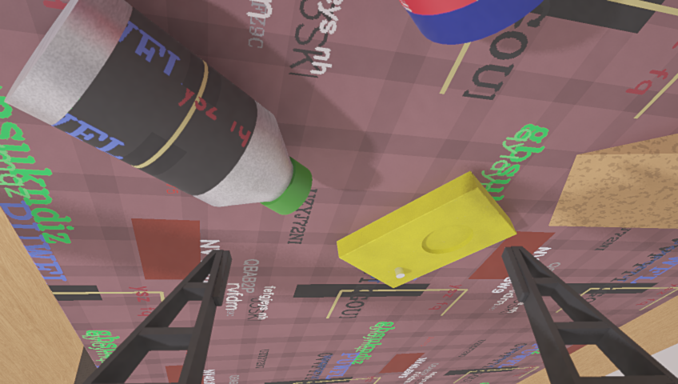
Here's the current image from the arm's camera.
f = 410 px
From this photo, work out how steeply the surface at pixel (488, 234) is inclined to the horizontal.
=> 0°
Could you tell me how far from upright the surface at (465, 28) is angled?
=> 60°
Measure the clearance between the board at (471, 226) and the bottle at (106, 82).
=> 9.7 cm
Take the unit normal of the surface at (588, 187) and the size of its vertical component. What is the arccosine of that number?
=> 16°
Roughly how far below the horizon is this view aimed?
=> 39°
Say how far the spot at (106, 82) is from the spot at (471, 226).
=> 25.3 cm
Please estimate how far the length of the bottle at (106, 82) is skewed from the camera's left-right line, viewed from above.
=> 51°
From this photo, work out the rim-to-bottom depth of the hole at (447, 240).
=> 0.4 cm
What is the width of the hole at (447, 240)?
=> 4.1 cm
